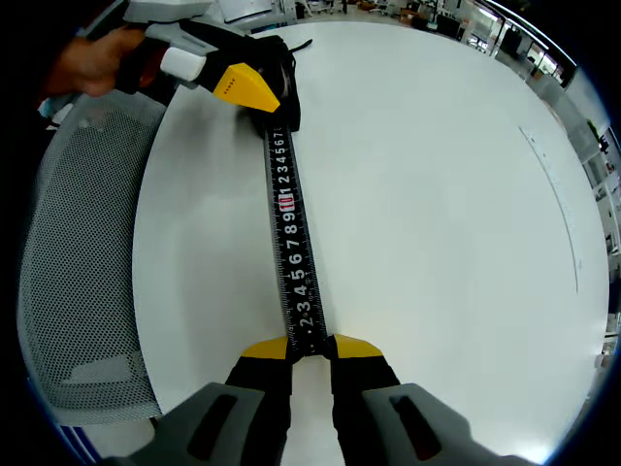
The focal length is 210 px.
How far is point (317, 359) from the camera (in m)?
0.120
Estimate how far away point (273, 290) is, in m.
0.135
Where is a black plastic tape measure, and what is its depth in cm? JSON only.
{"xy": [301, 298], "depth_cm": 11.5}
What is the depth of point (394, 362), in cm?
11.6
